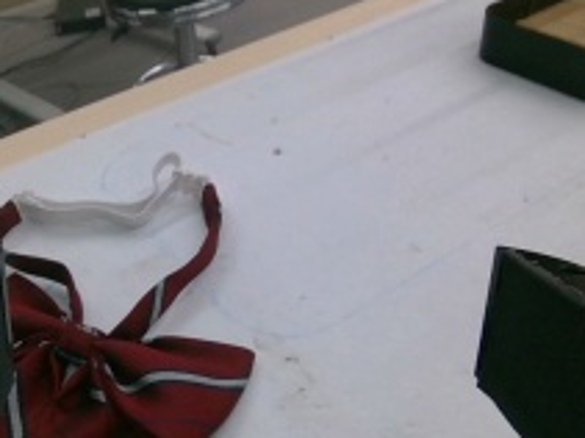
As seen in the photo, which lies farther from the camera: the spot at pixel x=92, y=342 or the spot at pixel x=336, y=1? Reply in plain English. The spot at pixel x=336, y=1, by depth.
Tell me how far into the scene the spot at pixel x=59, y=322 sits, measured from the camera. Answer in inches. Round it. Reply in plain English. Close to 9 inches.
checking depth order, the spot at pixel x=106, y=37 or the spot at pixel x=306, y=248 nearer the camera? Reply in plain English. It looks like the spot at pixel x=306, y=248 is nearer.
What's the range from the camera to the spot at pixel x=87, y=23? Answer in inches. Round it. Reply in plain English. 80 inches or so.
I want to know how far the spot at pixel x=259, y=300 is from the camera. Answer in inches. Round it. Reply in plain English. Around 10 inches.
